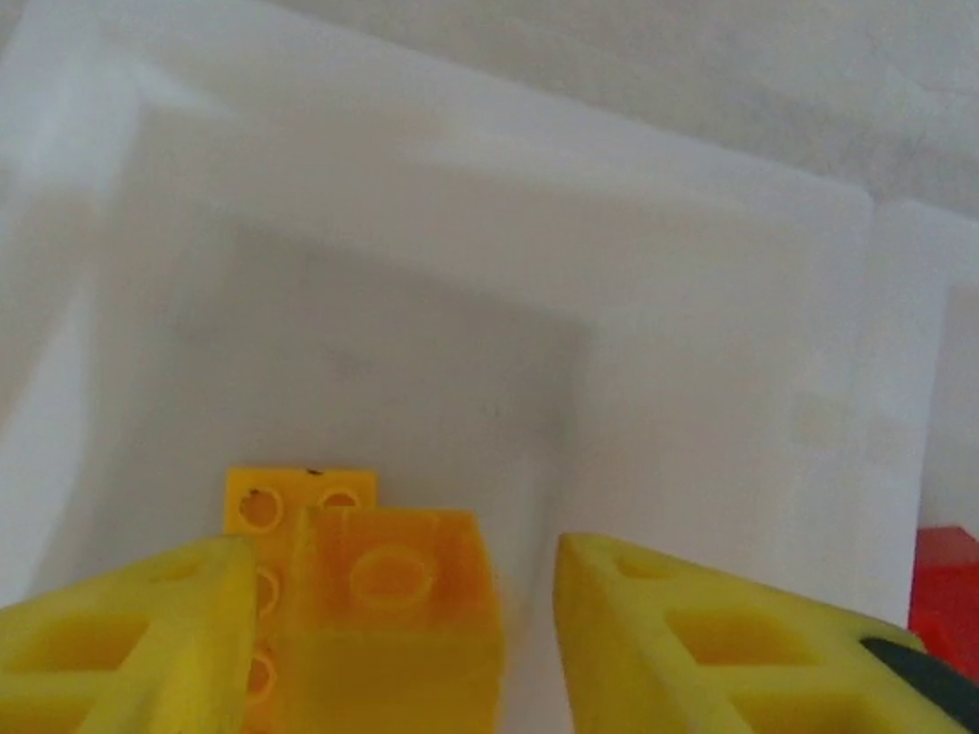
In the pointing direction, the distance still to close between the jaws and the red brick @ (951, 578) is 31 millimeters.
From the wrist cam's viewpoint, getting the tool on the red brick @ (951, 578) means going down.
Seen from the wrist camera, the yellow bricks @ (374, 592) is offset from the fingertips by 4 millimeters to the left.
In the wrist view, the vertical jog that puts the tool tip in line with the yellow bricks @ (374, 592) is 6 millimeters down.
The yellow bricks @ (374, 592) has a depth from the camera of 97 millimeters.
